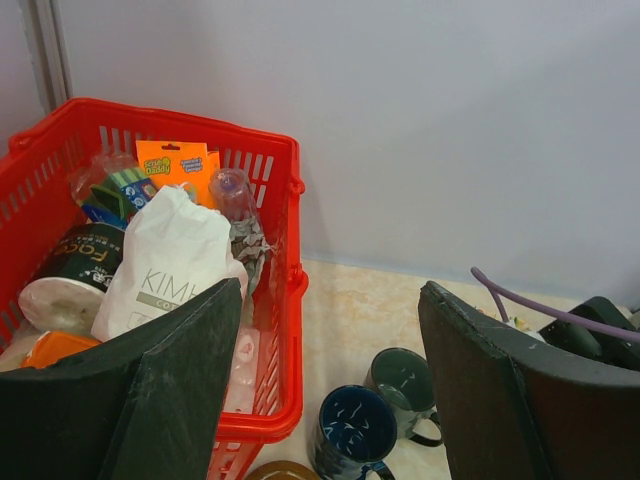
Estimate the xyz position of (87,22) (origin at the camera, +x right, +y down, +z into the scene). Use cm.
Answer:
(-30.8, -28.3, 50.0)

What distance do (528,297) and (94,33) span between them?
35.25 inches

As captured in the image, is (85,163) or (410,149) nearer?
(85,163)

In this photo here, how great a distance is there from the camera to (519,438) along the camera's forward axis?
0.226ft

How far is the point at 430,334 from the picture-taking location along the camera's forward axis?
13.1 cm

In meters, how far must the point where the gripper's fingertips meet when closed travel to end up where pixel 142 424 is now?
0.085

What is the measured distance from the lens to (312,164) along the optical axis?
64.4 centimetres

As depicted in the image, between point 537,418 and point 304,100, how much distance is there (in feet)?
1.868

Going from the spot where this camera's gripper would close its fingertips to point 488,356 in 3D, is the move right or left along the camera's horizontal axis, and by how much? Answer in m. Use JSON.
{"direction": "right", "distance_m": 0.034}

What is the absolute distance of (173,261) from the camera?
1.164 feet

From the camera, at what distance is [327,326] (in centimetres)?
63.2

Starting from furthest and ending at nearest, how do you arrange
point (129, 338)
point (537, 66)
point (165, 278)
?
point (537, 66) > point (165, 278) > point (129, 338)

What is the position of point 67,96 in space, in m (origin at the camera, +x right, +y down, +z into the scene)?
(-0.365, -0.205, 0.548)

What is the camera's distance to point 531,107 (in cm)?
59.4

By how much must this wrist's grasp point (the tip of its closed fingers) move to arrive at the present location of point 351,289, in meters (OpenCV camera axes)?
(0.047, 0.070, 0.563)

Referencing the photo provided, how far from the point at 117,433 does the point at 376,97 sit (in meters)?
0.578

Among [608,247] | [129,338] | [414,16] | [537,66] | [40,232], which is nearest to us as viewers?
[129,338]

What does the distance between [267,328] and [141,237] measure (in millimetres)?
173

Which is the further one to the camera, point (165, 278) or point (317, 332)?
point (317, 332)

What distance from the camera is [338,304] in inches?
26.59

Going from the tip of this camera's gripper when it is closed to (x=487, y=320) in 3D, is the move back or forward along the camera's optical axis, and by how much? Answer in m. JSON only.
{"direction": "back", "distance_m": 0.047}

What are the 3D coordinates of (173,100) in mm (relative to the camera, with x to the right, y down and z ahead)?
(-222, -205, 569)

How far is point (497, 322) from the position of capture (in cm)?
10.0

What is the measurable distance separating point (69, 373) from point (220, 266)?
31.3cm

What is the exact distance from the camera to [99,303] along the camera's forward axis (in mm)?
400

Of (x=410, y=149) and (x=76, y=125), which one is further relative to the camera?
(x=410, y=149)

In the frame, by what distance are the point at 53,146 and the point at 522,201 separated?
0.725 m
